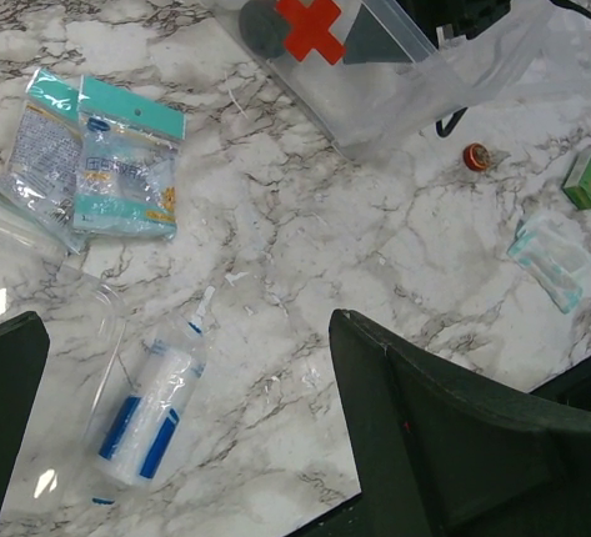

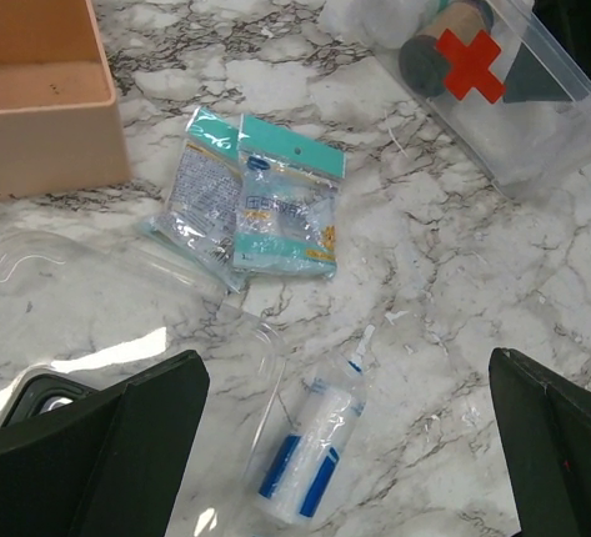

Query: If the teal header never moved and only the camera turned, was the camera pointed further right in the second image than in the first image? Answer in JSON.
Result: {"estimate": "no"}
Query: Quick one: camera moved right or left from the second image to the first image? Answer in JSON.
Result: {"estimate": "right"}
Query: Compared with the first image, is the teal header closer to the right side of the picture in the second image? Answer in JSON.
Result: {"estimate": "yes"}
